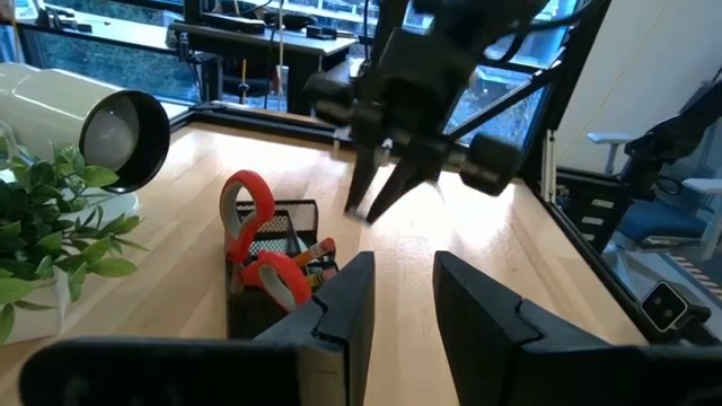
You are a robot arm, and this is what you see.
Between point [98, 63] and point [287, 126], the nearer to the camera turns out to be point [287, 126].
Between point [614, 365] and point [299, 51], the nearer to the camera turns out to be point [614, 365].
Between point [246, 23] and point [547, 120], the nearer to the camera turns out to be point [547, 120].
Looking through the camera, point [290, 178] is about 616 millimeters away.
